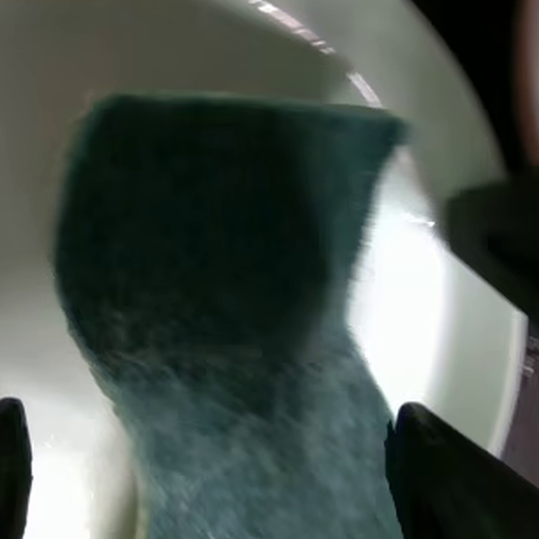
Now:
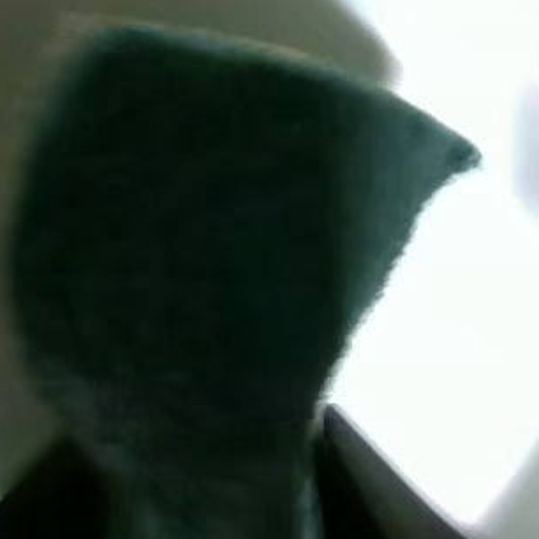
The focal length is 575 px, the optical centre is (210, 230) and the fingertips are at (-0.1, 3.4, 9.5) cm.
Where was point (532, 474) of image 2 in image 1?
[443, 381]
